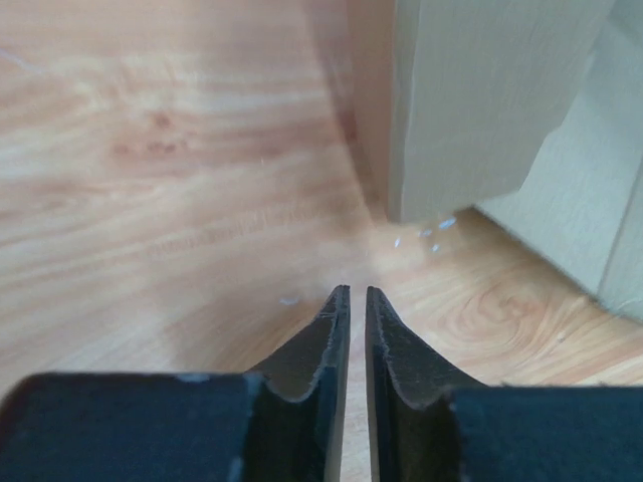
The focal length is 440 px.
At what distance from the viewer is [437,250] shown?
0.19 meters

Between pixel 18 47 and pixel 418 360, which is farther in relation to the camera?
pixel 18 47

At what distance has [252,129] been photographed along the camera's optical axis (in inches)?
7.14

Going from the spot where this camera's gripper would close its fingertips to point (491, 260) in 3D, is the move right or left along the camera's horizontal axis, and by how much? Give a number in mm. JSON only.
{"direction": "right", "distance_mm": 66}

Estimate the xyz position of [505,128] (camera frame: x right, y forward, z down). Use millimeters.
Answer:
(55, 126, -34)

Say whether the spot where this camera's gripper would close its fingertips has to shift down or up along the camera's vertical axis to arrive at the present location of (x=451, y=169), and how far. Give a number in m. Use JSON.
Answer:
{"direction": "up", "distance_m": 0.042}

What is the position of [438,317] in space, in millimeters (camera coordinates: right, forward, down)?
(50, 180, 33)

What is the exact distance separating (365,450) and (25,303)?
5.03 inches

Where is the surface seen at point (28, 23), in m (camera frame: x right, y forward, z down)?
(-0.108, 0.171, -0.081)

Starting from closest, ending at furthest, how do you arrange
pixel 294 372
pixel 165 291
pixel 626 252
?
pixel 294 372, pixel 165 291, pixel 626 252

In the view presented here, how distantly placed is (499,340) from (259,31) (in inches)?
6.75

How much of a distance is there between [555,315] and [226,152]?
0.16 m

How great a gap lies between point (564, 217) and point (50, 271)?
0.21 meters

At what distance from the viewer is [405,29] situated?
0.09 m

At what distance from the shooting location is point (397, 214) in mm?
149

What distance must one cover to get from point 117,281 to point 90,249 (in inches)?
0.57

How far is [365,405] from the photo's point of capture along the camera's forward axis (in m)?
0.17

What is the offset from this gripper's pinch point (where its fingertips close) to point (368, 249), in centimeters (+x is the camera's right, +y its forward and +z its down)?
(0.8, 3.2, -1.5)

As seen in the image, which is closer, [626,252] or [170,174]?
[170,174]

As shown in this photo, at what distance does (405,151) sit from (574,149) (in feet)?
0.46

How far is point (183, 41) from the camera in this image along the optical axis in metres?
0.18

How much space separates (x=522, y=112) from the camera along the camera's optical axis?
0.402 ft

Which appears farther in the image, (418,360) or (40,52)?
(40,52)

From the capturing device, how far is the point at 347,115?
0.19m

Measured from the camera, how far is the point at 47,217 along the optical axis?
0.516 ft

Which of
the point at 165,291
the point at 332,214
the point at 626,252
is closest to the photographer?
the point at 165,291

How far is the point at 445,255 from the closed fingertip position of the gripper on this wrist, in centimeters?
5.9
